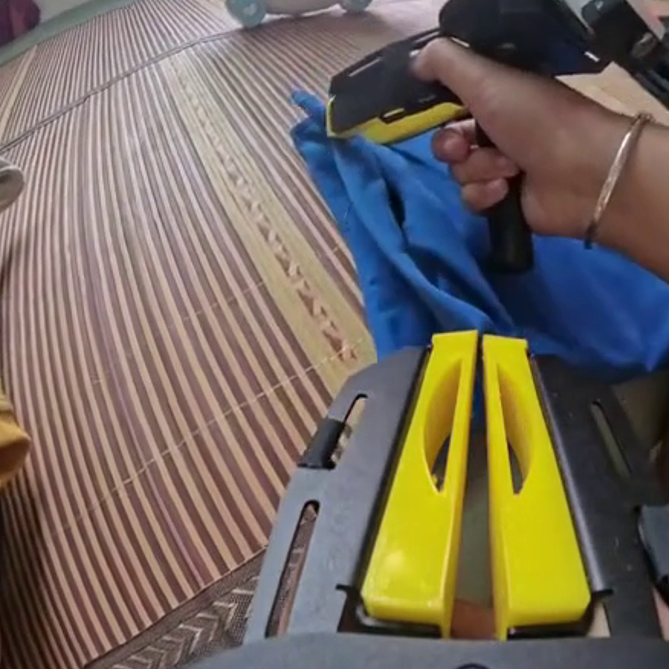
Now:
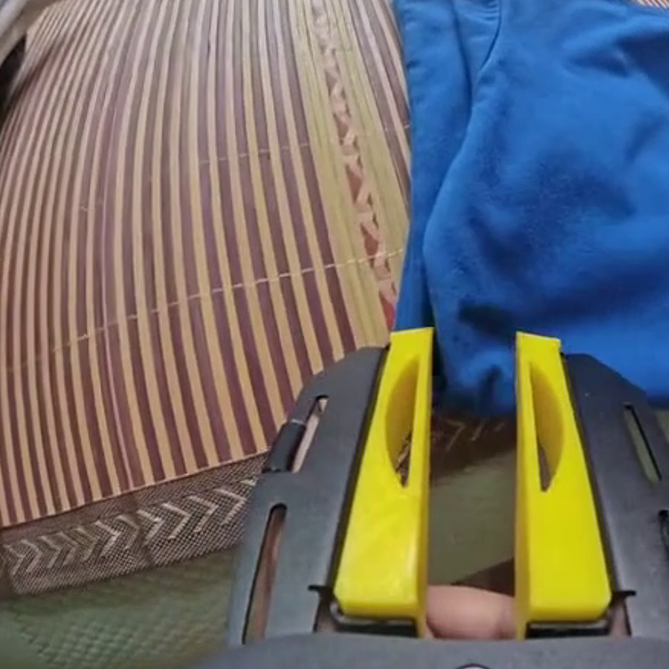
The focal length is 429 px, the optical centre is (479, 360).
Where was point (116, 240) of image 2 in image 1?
[133, 397]
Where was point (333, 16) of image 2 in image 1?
[248, 177]
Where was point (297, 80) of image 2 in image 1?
[237, 235]
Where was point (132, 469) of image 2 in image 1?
[199, 572]
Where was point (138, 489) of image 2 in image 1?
[209, 585]
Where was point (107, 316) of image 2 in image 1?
[144, 458]
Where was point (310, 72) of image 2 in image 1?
[245, 227]
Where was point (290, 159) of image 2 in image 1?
[254, 299]
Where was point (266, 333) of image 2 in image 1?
[278, 433]
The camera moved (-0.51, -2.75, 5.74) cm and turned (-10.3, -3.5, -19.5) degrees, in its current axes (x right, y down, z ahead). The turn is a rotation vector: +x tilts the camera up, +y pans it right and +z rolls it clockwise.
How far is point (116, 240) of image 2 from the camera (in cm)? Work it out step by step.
Same point in image 1: (133, 397)
Lens distortion: too large to triangulate
Depth by eye ≈ 18.1 cm
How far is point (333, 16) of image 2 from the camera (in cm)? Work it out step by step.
Same point in image 1: (248, 177)
Lens distortion: too large to triangulate
Depth by eye ≈ 25.2 cm
